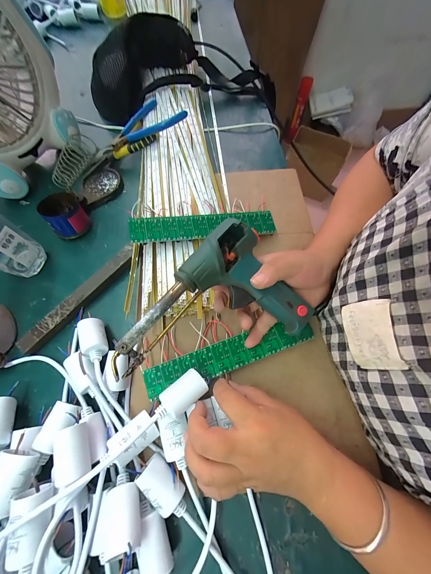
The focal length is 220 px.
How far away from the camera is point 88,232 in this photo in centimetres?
35.1

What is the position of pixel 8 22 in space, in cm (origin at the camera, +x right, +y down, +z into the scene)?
(-26.3, -33.6, 28.4)

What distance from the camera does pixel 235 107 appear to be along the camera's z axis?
435 mm

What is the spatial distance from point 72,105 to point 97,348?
55.6 centimetres

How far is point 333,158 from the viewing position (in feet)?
3.436

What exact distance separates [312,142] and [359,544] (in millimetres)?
1224

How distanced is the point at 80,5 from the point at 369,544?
43.19 inches

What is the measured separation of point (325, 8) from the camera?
0.716 meters

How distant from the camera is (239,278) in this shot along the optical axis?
0.755 ft

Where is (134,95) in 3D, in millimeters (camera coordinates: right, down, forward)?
(-152, -361, 421)

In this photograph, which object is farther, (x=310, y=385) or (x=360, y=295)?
(x=310, y=385)

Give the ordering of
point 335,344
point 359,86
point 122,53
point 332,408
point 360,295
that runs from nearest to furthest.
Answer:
point 360,295
point 335,344
point 332,408
point 122,53
point 359,86

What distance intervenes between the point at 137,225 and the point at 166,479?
278 millimetres

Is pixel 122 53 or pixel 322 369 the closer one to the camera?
pixel 322 369

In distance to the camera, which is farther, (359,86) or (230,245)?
(359,86)

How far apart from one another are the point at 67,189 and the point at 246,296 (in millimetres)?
310

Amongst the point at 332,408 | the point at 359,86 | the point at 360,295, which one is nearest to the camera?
the point at 360,295

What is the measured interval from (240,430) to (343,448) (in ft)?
0.435

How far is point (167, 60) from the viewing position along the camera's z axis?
43.6 cm

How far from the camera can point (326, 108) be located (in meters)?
1.021

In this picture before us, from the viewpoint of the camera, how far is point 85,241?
1.137ft

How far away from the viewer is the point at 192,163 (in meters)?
0.368

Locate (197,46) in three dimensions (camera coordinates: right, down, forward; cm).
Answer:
(-3.5, -45.8, 42.6)
